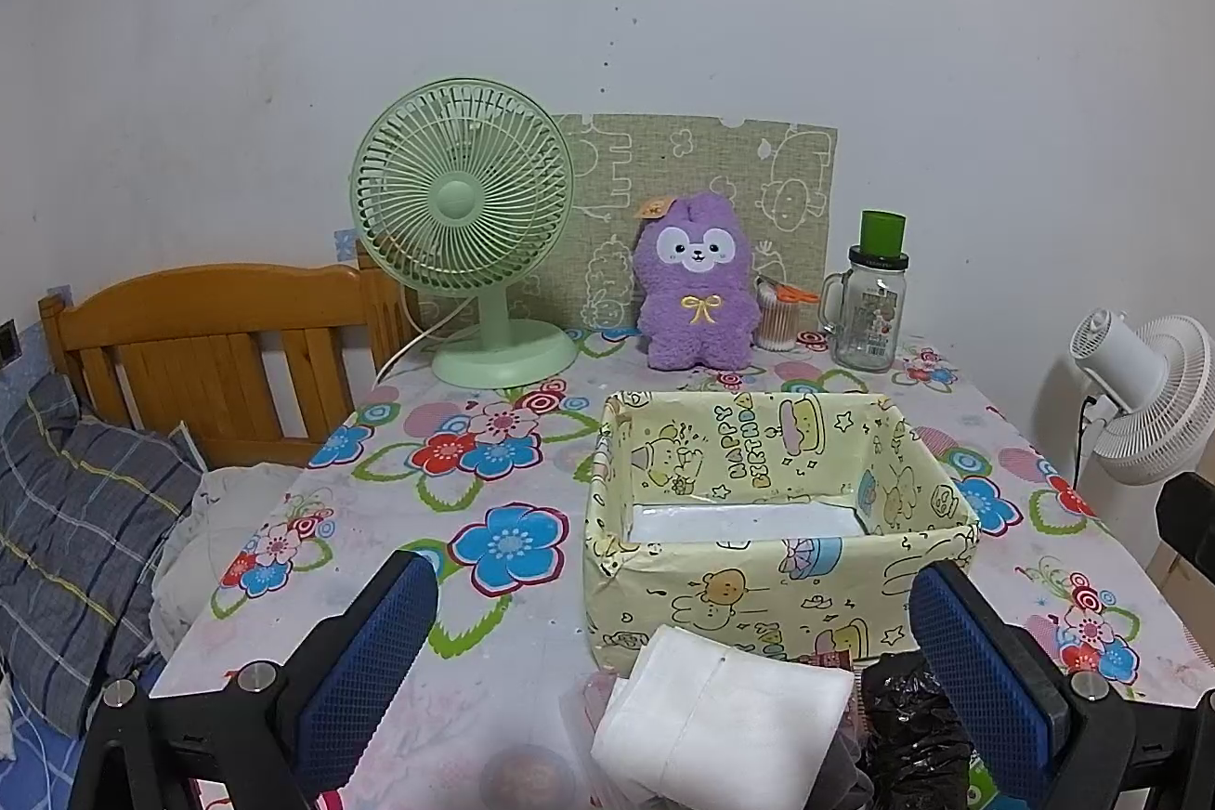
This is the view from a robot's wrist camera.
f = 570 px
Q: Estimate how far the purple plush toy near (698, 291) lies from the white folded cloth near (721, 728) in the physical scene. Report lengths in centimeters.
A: 50.0 centimeters
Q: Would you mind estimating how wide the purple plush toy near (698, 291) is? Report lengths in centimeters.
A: 13.3 centimeters
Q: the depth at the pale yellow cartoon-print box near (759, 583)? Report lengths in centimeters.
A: 24.6 centimeters
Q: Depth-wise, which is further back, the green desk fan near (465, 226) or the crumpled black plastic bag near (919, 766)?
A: the green desk fan
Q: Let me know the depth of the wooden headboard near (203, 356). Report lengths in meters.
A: 0.704 meters
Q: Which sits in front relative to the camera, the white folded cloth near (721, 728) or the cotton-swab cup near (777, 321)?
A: the white folded cloth
